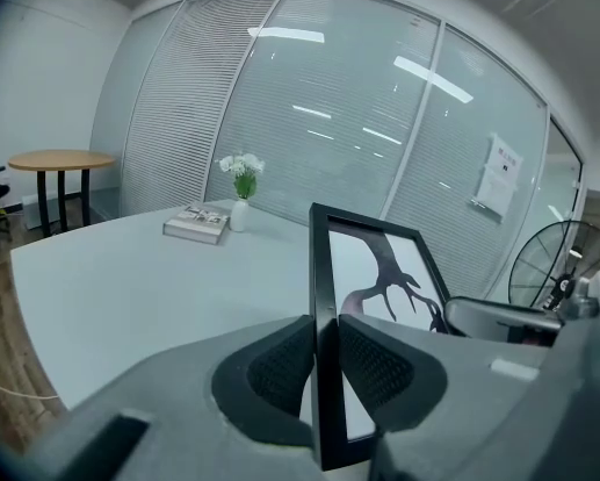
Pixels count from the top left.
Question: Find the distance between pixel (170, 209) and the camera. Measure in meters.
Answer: Its depth is about 0.613 m.

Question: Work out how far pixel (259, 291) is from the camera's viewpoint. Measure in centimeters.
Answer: Somewhere near 39.6 cm.

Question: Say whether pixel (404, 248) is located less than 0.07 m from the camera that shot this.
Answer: no

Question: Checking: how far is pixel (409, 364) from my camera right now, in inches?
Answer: About 2.0 in from the camera.

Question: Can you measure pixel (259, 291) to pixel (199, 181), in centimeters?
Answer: It's about 100.6 cm.

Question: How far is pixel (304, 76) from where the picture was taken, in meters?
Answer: 0.752 m.

